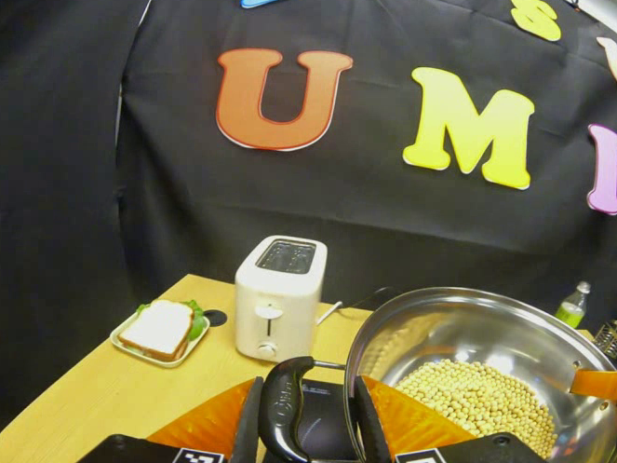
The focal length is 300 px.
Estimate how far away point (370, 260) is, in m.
0.678
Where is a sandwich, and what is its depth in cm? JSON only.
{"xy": [160, 333], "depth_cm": 39.1}
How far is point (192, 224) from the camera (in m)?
0.674
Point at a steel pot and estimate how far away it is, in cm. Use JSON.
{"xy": [499, 350], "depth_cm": 22.5}
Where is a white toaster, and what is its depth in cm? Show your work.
Location: (280, 298)
Edge pixels: (234, 292), (317, 304)
Size in the image = sqrt((317 - 234)**2 + (304 - 292)**2) = 84 px
True size ~ 11.5 cm
Depth = focal length * true size / size in the image = 300 * 11.5 / 84 = 41.1 cm
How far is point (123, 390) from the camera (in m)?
0.297
